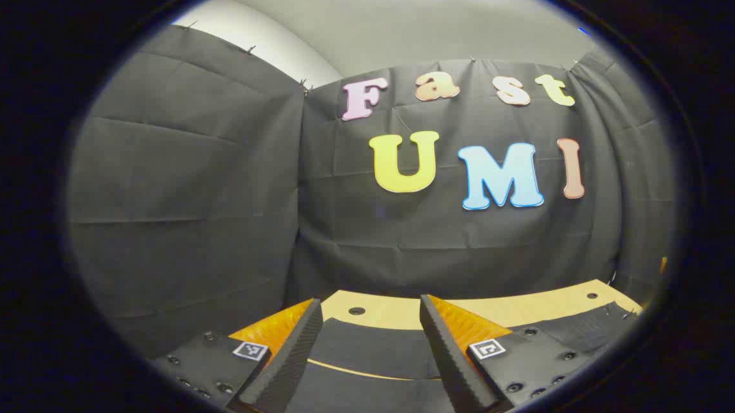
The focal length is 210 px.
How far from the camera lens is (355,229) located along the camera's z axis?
0.64 metres

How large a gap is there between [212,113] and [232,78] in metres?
0.19

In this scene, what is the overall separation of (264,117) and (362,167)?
0.44 meters

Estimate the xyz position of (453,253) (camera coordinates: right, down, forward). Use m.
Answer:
(0.243, 0.152, 0.531)

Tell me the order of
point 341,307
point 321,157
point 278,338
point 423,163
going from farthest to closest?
1. point 321,157
2. point 423,163
3. point 341,307
4. point 278,338

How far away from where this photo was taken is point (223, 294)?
518 millimetres

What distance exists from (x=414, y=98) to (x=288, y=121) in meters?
0.50

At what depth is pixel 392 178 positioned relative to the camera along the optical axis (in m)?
0.60

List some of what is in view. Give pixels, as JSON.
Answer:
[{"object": "yellow table", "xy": [537, 307]}]

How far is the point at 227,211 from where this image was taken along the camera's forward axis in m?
0.55

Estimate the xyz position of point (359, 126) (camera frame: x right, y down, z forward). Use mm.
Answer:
(-28, -305, 645)

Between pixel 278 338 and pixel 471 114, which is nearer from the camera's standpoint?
pixel 278 338

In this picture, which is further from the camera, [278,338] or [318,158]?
[318,158]

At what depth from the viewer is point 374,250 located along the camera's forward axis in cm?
61.3

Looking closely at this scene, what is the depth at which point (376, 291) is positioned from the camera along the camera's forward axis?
0.60 metres

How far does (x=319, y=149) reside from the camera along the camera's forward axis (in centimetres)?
71.4

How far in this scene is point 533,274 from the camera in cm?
43.1

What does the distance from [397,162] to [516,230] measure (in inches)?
16.57
